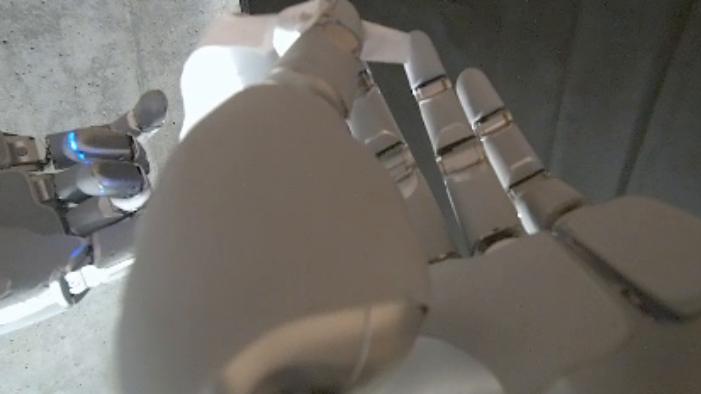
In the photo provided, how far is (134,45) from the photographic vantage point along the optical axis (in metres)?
0.755

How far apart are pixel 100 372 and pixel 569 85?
1.142 meters

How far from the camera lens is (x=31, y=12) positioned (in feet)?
2.081

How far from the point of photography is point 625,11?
1.181ft

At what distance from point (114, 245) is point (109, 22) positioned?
27.55 inches

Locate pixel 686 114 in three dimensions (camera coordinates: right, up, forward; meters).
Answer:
(0.347, 0.078, 0.354)

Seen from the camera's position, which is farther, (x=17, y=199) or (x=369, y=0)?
(x=369, y=0)

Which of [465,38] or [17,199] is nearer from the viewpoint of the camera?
[17,199]

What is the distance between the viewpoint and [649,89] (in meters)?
0.367

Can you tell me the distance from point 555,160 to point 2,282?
0.499 meters

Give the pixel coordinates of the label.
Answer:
[233,60]

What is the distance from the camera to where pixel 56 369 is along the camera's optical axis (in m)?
0.912

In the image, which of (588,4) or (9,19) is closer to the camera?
(588,4)

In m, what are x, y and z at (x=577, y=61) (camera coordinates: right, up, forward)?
(0.263, 0.143, 0.404)

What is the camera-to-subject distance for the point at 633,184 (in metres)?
0.406

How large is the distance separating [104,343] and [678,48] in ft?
3.892

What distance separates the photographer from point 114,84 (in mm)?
756

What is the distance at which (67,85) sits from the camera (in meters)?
0.704
